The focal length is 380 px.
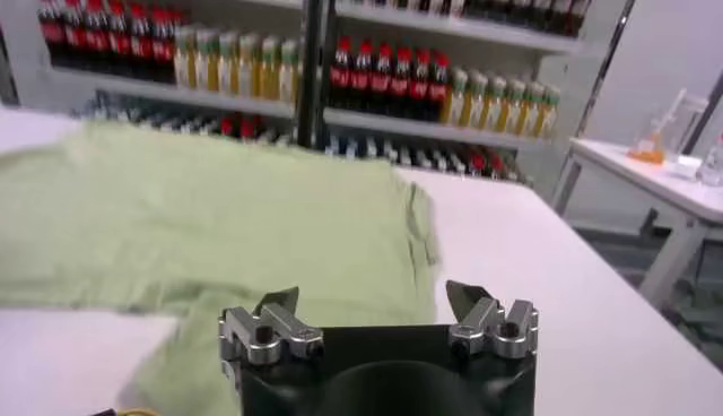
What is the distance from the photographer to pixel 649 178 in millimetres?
811

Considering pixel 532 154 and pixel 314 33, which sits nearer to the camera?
pixel 314 33

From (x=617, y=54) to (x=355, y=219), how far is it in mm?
2119

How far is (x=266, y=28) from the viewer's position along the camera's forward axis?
1214mm

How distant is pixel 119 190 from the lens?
0.35m

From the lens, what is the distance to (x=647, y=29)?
184.5 centimetres

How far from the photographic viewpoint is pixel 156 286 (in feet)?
0.84

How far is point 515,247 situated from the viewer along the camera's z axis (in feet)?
1.29

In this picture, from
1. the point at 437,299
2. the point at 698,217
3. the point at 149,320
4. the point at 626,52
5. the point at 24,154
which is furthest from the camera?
the point at 626,52

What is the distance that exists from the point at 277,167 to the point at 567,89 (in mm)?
1308

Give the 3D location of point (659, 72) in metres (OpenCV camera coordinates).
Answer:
(1.540, -0.733, 1.949)

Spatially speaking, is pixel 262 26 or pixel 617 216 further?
pixel 617 216

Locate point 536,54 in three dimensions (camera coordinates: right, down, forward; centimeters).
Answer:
(59.9, -55.4, 130.8)

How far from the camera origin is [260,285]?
286 millimetres

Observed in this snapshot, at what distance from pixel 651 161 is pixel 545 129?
319 millimetres

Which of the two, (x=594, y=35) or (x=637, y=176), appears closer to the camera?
(x=637, y=176)

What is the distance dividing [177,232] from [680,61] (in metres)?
2.54

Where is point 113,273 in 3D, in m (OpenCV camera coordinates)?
(-0.177, 0.042, 0.262)

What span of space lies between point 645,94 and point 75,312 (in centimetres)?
253.9

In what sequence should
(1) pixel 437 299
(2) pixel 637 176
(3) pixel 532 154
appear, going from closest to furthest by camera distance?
(1) pixel 437 299 < (2) pixel 637 176 < (3) pixel 532 154

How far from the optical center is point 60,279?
24.9 centimetres

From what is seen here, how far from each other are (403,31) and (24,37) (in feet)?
4.24

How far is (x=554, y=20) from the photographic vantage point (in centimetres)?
123.0
